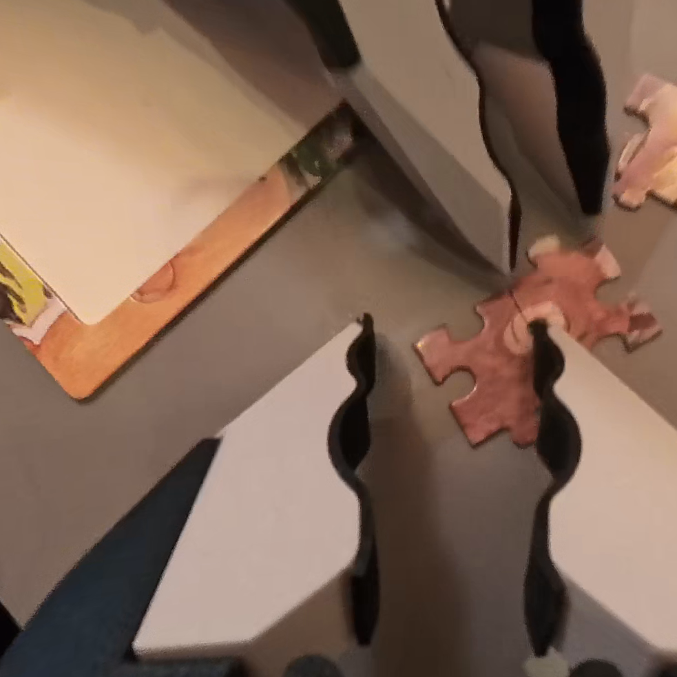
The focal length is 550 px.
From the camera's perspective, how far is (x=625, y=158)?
0.153 meters

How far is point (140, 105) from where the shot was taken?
0.196m

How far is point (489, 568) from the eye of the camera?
0.456 feet

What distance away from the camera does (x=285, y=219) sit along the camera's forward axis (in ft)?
0.579

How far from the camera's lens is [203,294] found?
0.177m

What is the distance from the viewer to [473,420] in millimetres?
148

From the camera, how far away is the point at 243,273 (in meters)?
0.176

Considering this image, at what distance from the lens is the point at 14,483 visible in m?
0.178
